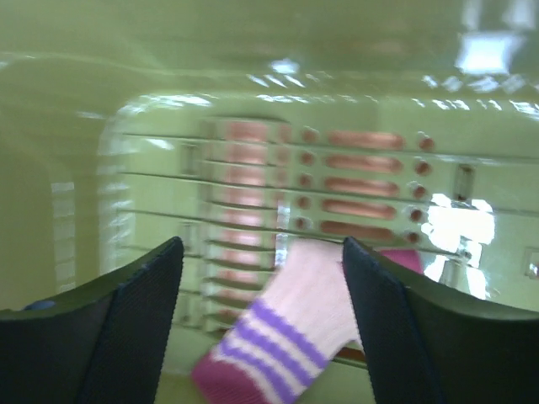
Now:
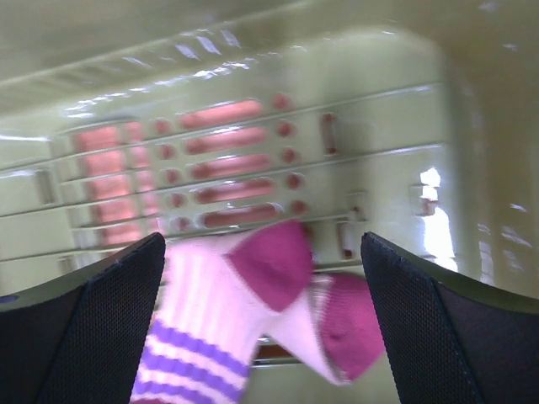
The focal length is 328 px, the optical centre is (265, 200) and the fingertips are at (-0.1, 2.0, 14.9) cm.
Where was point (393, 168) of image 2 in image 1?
[514, 228]
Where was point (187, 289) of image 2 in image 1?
[295, 281]
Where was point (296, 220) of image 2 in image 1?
[414, 251]
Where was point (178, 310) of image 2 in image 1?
[281, 296]
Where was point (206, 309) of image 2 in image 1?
[308, 303]
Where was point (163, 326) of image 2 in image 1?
[263, 305]
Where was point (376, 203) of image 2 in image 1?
[489, 254]
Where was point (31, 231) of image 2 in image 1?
[164, 193]
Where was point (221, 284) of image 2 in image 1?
[328, 286]
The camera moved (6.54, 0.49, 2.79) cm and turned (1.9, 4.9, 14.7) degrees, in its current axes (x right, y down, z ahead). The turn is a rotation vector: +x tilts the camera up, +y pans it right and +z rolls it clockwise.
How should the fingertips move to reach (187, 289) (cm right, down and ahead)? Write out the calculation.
Same point in image 1: (295, 281)
Lens distortion: small
Corrected for the turn = (295, 281) rotated by (-1.9, -4.9, -14.7) degrees = (288, 285)
Disparity in x = 288 − 187 = 101 px
Pixels from centre = 288 − 265 = 23 px
Depth = (focal length × move right − pixels from centre × move ahead) ÷ disparity = (328 × 6.54 − 23 × 2.79) ÷ 101 = (2145.12 − 64.17) ÷ 101 = 2080.95 ÷ 101 = 20.6 cm
Right of the camera = (x − centre x) × depth ÷ focal length = (187 − 265) × 20.6 ÷ 328 = -4.9 cm
Down from the camera = (y − centre y) × depth ÷ focal length = (289 − 200) × 20.6 ÷ 328 = 5.6 cm
From the fingertips = (right, down, depth) − fingertips = (-4.9, 5.6, 20.6) − (-0.1, 2.0, 14.9) = (-4.8, 3.6, 5.7) cm
Between the fingers? no
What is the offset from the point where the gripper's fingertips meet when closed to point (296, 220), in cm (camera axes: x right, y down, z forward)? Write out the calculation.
Same point in image 1: (414, 251)
Lens distortion: small
Corrected for the turn = (414, 251) rotated by (-1.9, -4.9, -14.7) degrees = (391, 225)
Disparity in x = 391 − 296 = 95 px
Pixels from centre = 391 − 265 = 126 px
Depth = (focal length × move right − pixels from centre × move ahead) ÷ disparity = (328 × 6.54 − 126 × 2.79) ÷ 95 = (2145.12 − 351.54) ÷ 95 = 1793.58 ÷ 95 = 18.9 cm
Right of the camera = (x − centre x) × depth ÷ focal length = (296 − 265) × 18.9 ÷ 328 = 1.8 cm
Down from the camera = (y − centre y) × depth ÷ focal length = (220 − 200) × 18.9 ÷ 328 = 1.2 cm
From the fingertips = (right, down, depth) − fingertips = (1.8, 1.2, 18.9) − (-0.1, 2.0, 14.9) = (1.9, -0.8, 4.0) cm
Between the fingers? no
